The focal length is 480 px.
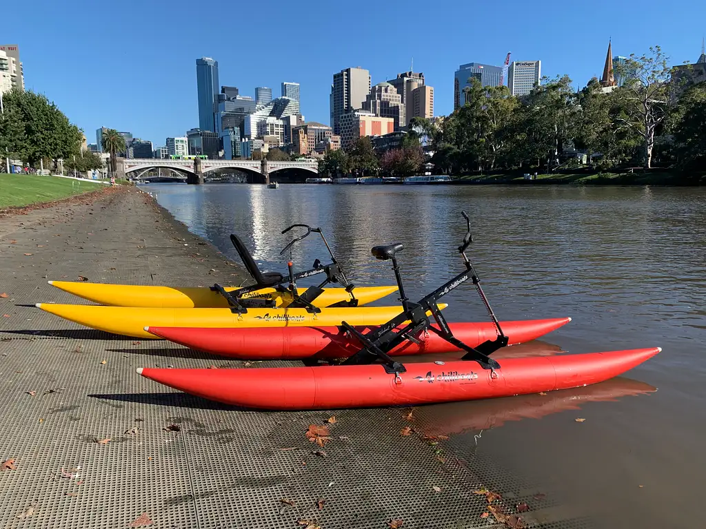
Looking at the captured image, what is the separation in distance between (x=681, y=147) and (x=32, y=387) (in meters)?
69.0

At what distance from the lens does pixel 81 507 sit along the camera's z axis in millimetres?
3410

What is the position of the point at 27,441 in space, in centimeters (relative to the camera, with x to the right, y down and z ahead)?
(-279, 152, 414)

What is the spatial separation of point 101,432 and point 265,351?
7.69ft

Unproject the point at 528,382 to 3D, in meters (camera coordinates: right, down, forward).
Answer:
(2.08, 1.40, 5.73)

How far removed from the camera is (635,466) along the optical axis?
185 inches

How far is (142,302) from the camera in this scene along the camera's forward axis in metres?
7.74

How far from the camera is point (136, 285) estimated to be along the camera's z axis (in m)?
8.86

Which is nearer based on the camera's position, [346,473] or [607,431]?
[346,473]

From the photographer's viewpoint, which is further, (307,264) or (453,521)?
(307,264)

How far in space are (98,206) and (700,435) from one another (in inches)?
1432

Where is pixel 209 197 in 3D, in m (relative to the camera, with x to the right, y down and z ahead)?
(-20.32, -9.55, 68.75)

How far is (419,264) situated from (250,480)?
38.8ft

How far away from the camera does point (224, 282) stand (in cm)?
1112

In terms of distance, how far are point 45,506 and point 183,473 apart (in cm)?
93

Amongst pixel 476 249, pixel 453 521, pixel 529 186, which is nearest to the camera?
pixel 453 521

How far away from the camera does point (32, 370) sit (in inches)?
219

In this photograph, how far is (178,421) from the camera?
4.71 metres

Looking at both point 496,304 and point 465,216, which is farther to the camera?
point 496,304

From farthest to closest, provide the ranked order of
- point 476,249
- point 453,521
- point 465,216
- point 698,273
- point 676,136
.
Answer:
point 676,136
point 476,249
point 698,273
point 465,216
point 453,521

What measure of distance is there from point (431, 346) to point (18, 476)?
5077 mm

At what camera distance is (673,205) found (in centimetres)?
3406

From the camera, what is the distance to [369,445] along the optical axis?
4.62 metres
